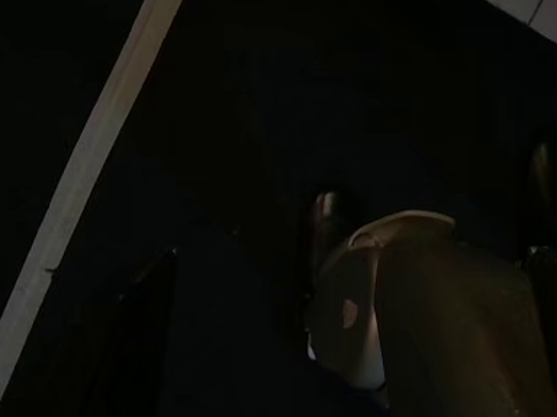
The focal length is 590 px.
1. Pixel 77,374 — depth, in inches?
~3.0 in.
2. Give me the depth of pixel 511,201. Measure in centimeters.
~65.2 cm.
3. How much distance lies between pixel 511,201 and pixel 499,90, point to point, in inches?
~4.9 in.
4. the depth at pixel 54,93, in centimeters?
~63.0 cm.
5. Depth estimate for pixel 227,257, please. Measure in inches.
~26.0 in.
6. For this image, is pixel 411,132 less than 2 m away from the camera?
Yep.
